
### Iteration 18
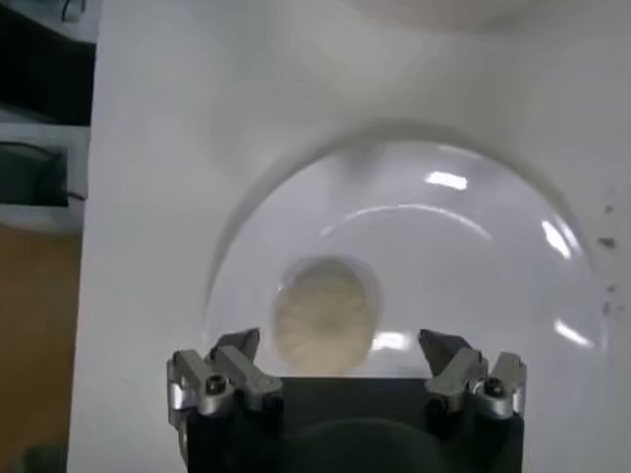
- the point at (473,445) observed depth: 13.0 centimeters
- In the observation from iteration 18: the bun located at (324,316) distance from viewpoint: 34.4 centimeters

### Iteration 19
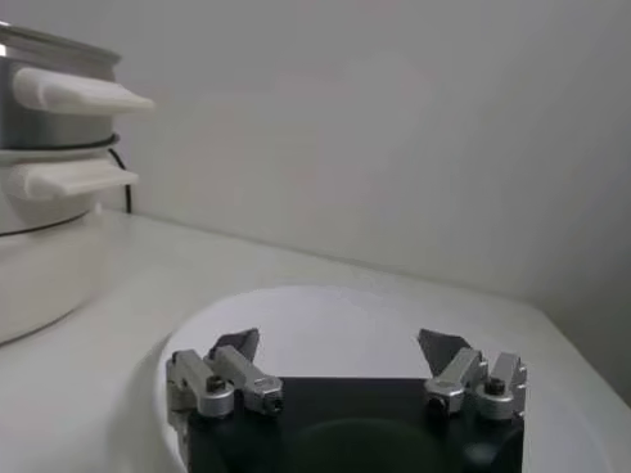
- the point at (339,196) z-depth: 61.2 centimeters
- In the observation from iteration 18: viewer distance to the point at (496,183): 32.6 centimeters
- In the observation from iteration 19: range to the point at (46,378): 29.4 centimeters
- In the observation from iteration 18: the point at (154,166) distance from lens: 35.4 centimeters
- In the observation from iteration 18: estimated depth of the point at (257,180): 35.3 centimeters
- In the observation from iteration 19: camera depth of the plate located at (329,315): 42.8 centimeters
